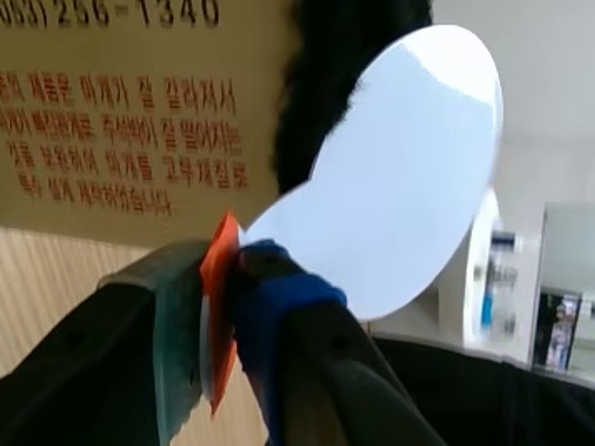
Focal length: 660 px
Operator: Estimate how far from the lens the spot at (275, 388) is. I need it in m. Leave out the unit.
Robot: 0.10
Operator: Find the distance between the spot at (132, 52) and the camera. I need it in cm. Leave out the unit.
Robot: 13
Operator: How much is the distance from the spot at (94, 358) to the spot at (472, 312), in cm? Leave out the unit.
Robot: 237
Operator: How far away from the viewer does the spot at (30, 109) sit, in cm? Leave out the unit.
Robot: 15
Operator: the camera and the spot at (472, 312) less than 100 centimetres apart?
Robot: No
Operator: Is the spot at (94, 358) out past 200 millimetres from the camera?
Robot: No
